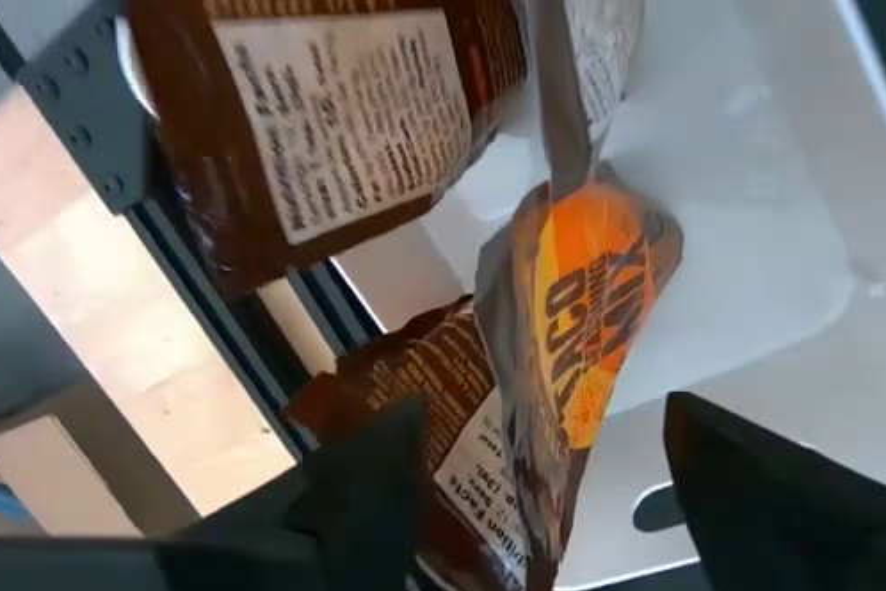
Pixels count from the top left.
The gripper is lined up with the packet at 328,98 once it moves 4 centimetres left and 6 centimetres up.
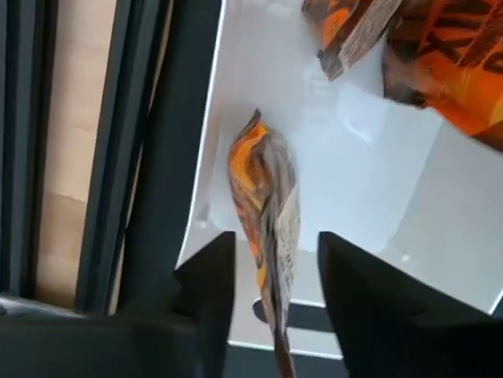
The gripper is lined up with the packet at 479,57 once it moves 7 centimetres right and 6 centimetres up.
